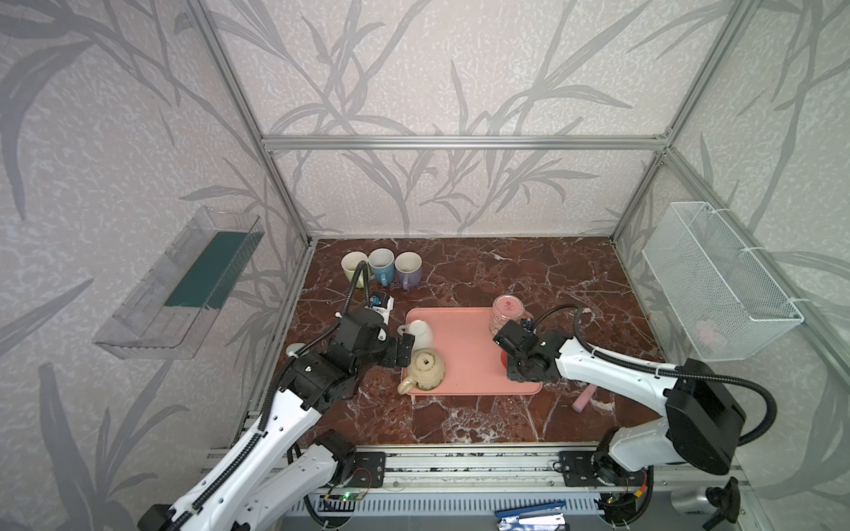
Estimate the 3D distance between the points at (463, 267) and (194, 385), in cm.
79.8
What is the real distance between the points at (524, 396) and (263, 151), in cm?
101.7
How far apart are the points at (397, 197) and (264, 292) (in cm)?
52.9
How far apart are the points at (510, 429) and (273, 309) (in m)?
0.817
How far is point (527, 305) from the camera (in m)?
1.055
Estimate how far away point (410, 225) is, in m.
1.251
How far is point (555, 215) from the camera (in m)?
1.219
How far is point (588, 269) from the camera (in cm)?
115.6
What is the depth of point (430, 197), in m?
1.148
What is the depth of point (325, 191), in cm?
112.1
